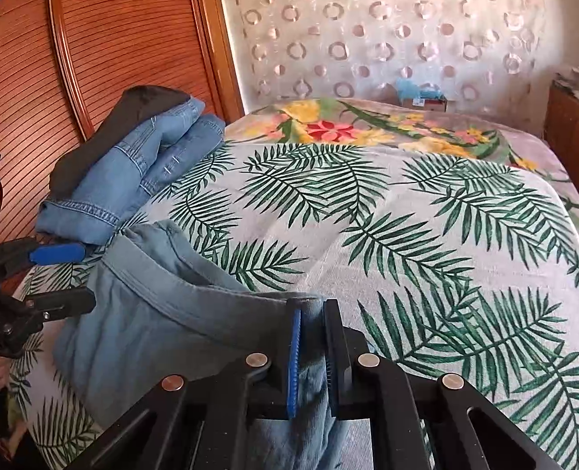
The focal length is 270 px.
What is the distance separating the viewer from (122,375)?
0.470 ft

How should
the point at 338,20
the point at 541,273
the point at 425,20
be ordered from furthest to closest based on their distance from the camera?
the point at 338,20 > the point at 425,20 > the point at 541,273

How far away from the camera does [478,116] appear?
1.408 m

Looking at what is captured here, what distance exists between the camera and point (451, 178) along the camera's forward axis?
0.267 meters

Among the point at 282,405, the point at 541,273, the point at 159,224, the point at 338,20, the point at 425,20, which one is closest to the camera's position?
the point at 282,405

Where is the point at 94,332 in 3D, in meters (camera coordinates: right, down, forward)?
(-0.146, 0.070, 0.158)

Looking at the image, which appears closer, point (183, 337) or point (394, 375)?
point (394, 375)

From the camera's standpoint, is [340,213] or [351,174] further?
[351,174]

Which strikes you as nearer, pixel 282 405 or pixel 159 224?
pixel 282 405

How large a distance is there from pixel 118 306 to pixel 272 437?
0.462ft

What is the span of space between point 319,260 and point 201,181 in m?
0.206

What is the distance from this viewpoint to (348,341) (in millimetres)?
92

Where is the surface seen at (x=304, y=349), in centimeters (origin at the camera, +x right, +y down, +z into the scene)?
(0.7, 5.5, 12.6)

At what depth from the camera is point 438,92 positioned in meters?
1.453

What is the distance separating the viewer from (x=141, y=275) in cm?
18.7

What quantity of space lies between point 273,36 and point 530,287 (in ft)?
7.197

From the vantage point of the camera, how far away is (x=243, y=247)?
0.236 m

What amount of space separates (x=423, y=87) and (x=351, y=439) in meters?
1.981

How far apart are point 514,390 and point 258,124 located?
119.0cm

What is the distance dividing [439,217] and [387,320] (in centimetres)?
11.9

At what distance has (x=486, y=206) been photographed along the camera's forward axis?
22.2 cm

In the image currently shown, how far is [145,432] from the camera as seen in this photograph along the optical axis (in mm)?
52

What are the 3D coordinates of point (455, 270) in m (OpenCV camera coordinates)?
(0.120, 0.025, 0.175)
